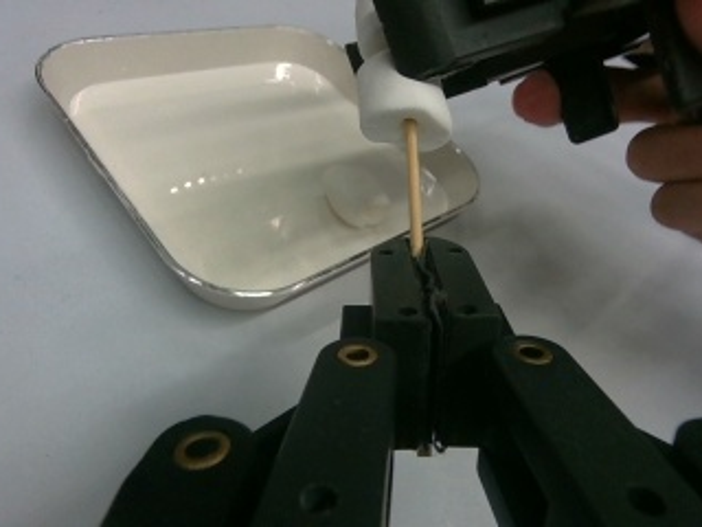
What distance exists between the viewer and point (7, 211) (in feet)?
0.54

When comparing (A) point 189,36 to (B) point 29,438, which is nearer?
(B) point 29,438

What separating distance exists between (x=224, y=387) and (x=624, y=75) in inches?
6.63

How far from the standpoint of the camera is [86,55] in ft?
0.68

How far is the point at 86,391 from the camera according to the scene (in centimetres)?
13.5

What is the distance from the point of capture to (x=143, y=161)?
195 mm

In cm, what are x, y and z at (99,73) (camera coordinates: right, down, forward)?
(-11.0, -8.4, 21.4)

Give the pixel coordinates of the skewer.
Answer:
(413,187)

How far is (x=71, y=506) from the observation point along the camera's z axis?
4.64 inches

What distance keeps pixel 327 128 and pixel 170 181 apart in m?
0.09

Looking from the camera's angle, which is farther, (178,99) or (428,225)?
(178,99)

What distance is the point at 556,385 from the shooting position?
6.2 centimetres

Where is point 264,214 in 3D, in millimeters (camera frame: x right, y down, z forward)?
(-35, -20, 195)

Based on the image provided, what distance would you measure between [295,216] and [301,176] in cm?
2.6

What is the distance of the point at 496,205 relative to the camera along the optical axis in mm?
248

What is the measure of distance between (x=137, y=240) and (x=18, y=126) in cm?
7.4

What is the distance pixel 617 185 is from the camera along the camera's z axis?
29.9 cm
